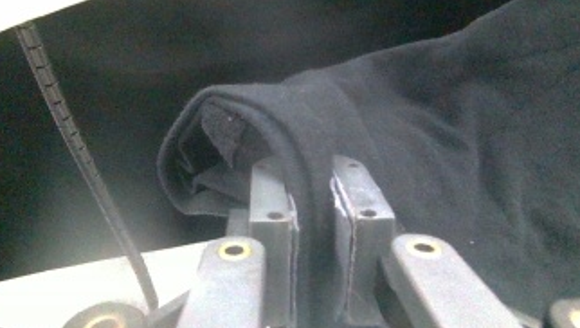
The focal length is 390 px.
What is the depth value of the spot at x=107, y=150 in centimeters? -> 110.3
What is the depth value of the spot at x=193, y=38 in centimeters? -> 103.2
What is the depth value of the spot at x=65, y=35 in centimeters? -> 95.6
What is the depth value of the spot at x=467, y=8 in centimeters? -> 119.6
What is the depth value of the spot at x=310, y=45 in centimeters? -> 111.5
